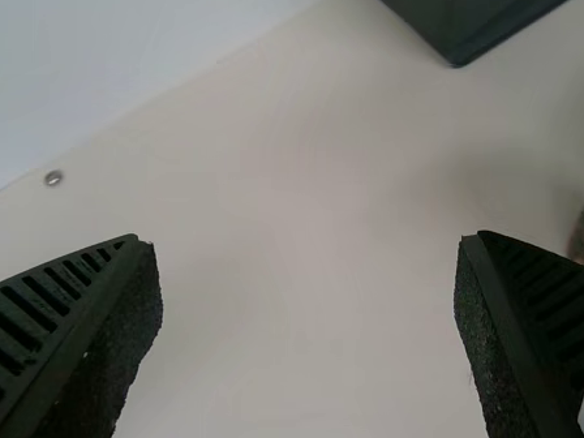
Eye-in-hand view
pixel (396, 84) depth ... 40 centimetres
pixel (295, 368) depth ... 33 centimetres
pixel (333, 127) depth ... 40 centimetres
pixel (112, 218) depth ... 40 centimetres
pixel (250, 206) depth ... 38 centimetres
